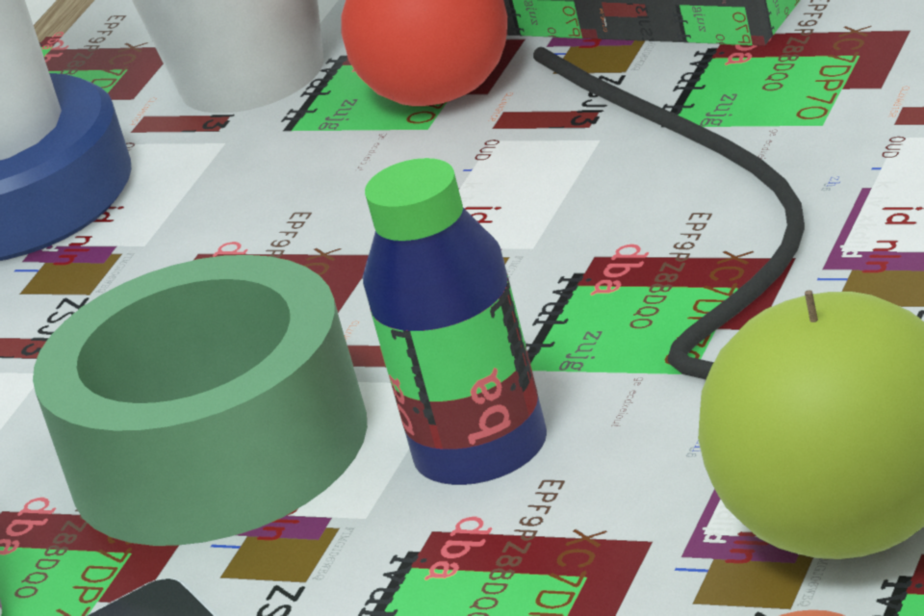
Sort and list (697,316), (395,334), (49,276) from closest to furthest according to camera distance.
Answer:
1. (395,334)
2. (697,316)
3. (49,276)

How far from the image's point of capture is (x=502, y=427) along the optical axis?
42.51 inches

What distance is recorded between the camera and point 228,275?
1146 mm

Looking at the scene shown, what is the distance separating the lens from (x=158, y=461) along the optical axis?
107.8 cm

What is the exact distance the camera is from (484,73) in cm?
130.9

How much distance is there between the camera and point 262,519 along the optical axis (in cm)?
109.4

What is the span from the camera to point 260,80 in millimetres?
1352

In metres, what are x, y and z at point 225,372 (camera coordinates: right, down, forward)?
(-0.085, 0.023, 1.167)

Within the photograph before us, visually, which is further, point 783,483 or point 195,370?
point 195,370

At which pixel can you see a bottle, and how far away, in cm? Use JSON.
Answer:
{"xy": [449, 329], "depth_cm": 105.6}

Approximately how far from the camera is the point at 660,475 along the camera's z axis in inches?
42.03

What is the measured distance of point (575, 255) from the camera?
1200 millimetres

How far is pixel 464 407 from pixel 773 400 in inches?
5.48

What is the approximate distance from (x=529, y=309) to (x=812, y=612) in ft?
0.971

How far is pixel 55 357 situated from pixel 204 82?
25.7 centimetres

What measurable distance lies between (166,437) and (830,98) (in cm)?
32.8

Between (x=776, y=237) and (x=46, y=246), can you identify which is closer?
(x=776, y=237)

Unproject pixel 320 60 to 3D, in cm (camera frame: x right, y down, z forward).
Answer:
(-6.0, -10.5, 137.5)
